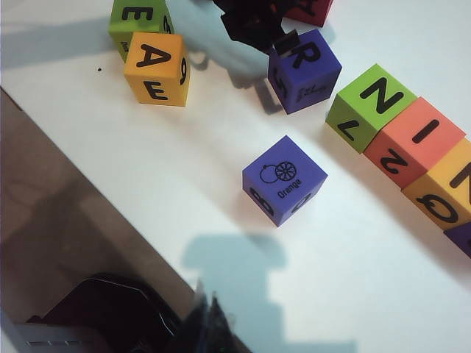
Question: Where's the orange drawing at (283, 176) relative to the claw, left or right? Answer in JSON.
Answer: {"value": "right"}

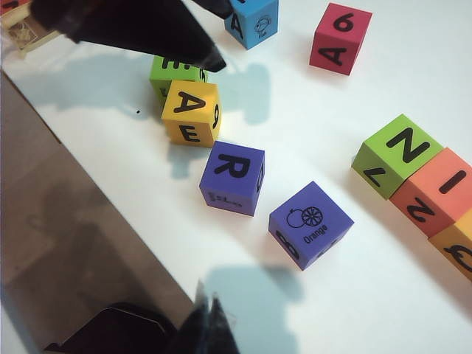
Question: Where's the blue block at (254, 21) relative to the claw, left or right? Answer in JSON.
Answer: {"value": "right"}

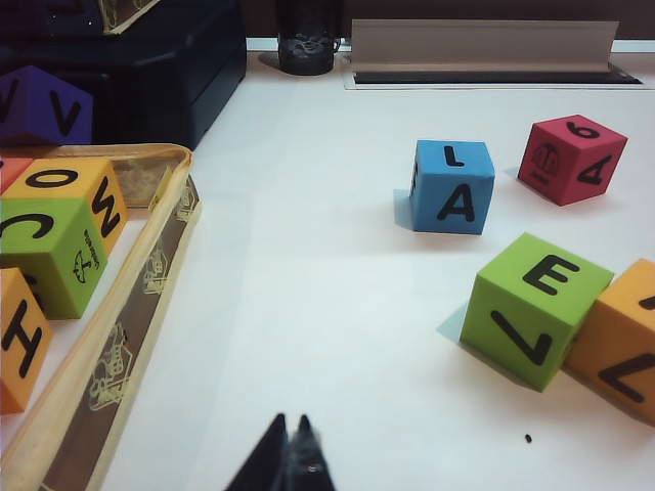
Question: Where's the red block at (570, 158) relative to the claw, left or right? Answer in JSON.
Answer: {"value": "right"}

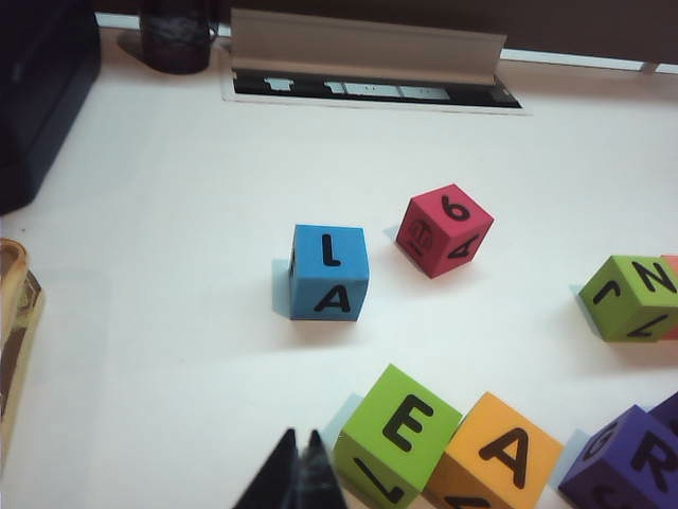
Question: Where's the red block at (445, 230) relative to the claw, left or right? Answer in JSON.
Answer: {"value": "right"}

